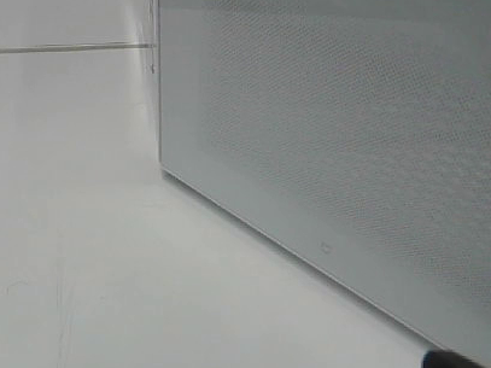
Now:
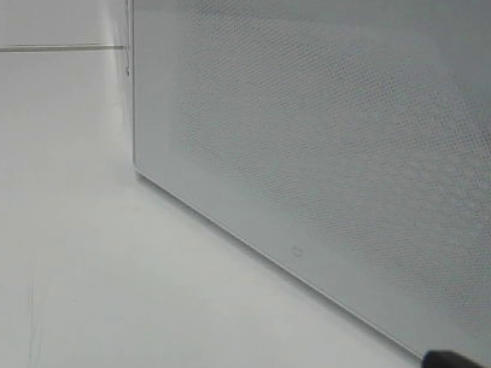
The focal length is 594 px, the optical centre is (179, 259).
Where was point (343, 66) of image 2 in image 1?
[372, 61]
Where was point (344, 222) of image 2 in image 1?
[373, 218]
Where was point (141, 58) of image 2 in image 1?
[167, 56]
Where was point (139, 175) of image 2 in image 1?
[165, 173]
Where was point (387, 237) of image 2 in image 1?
[419, 233]
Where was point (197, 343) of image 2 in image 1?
[224, 341]
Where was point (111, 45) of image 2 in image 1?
[136, 43]
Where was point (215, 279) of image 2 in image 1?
[242, 276]
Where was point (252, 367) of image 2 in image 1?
[280, 365]
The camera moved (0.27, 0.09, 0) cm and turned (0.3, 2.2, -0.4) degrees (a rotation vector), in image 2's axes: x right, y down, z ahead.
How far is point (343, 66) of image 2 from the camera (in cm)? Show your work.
Match in image 1: (372, 61)
Lens distortion: small
With the camera's turn undone = (372, 61) rotated by (-0.3, -2.2, 0.4) degrees = (348, 68)
Disparity in x = 348 - 343 = 5 px, too small to triangulate
Depth by eye ~ 33.8 cm
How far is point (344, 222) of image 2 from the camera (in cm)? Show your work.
Match in image 1: (373, 218)
Lens distortion: small
With the camera's turn undone = (373, 218) rotated by (-0.3, -2.2, 0.4) degrees = (348, 223)
Disparity in x = 348 - 344 = 4 px, too small to triangulate
Depth by eye ~ 40.2 cm
